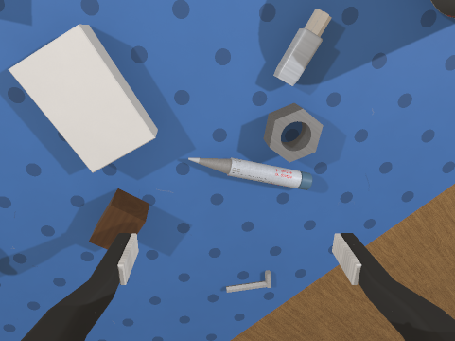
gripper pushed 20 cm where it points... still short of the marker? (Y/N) N
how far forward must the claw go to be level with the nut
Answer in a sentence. The gripper's remaining advance to be level with the nut is 11.6 cm.
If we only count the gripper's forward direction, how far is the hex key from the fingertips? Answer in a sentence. In the pointing direction, the distance still to close between the jaws and the hex key is 13.1 cm.
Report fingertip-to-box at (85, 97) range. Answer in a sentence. From the end effector fingertips to the box at (85, 97) it is 14.4 cm.
